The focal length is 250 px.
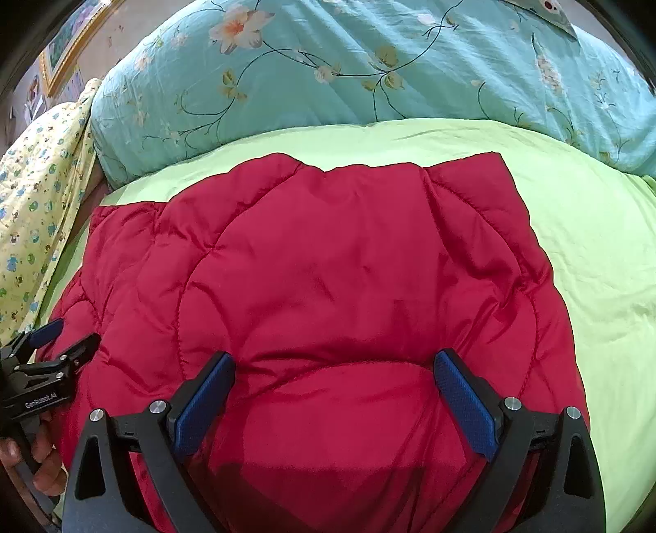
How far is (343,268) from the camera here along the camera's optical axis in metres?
0.113

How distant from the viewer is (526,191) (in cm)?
22.3

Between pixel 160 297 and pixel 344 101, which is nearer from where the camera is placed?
pixel 160 297

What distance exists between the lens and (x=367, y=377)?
0.333 ft

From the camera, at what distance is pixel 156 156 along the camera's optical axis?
1.459ft

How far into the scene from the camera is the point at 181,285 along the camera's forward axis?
0.125 m

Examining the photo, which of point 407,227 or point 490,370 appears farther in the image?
point 407,227

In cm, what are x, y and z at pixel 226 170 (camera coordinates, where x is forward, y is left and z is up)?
(36.9, 17.6, 18.3)

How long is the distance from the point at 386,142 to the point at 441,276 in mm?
299

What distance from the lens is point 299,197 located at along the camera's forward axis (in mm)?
135

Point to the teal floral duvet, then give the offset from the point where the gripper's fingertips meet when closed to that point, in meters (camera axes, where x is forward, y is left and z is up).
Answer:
(369, 66), offset (0.156, -0.056, 0.368)

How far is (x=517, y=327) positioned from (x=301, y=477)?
4.51 inches

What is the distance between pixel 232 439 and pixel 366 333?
0.077 meters

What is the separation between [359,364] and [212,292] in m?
0.079

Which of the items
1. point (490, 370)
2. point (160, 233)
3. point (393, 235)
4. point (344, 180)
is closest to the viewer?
point (490, 370)

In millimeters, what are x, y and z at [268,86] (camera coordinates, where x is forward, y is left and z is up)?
(324, 108, 326)

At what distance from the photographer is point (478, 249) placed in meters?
0.109

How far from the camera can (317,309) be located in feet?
0.361
